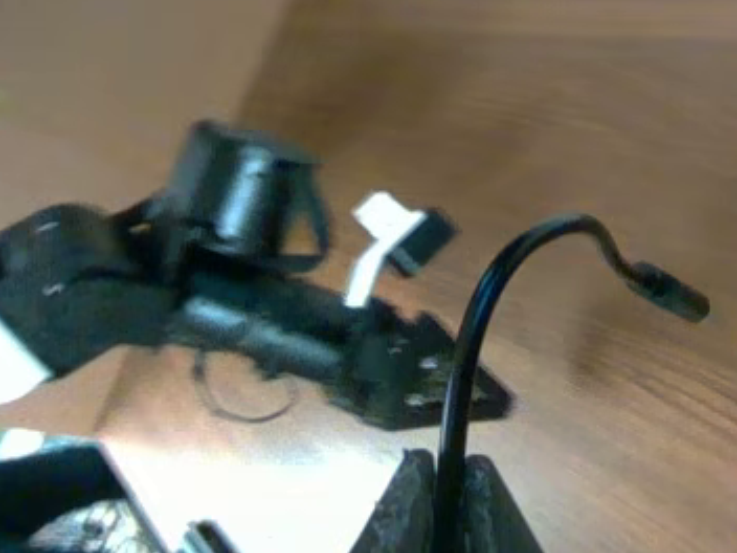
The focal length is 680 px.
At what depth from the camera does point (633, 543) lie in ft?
1.389

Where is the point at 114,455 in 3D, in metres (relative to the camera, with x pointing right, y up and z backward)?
(-0.334, -0.237, -0.969)

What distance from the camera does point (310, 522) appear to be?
650 mm

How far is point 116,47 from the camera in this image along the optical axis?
928mm

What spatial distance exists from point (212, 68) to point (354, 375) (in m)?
0.744

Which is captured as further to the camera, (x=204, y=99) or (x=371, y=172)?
(x=204, y=99)

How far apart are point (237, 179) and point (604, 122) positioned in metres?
0.317

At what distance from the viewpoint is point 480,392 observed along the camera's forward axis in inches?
15.26

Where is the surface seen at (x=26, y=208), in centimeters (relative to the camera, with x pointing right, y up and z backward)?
(-43.3, 8.9, -92.5)

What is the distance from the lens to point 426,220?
0.419 metres

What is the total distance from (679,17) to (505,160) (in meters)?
0.187

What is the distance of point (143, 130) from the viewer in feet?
3.197

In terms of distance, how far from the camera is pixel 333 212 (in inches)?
30.28

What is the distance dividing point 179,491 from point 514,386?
18.56 inches

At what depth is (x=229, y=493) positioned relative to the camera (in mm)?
757

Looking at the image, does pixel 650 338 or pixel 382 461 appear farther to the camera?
pixel 382 461

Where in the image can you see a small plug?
[668, 296]

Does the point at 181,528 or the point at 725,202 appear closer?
the point at 725,202
